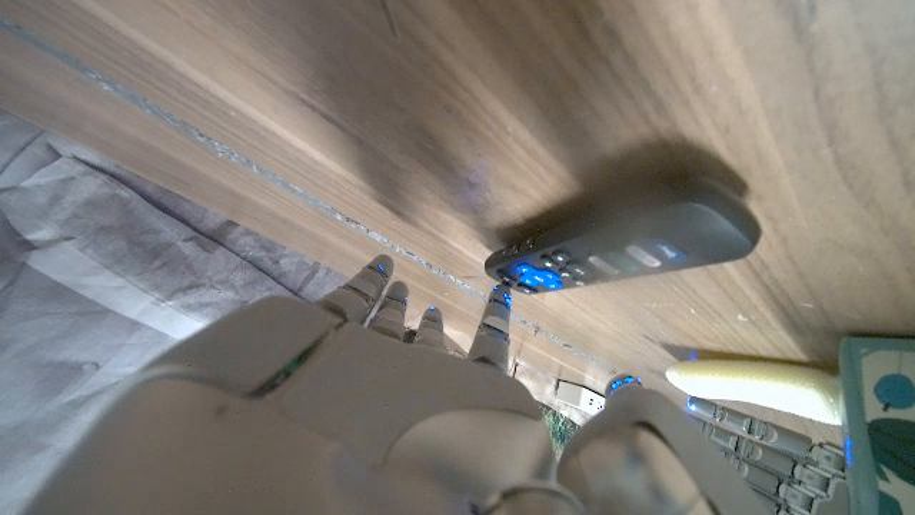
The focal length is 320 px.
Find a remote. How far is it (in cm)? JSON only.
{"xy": [681, 228], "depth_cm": 10.3}
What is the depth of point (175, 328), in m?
0.400
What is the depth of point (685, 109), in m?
0.089
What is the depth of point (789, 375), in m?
0.215
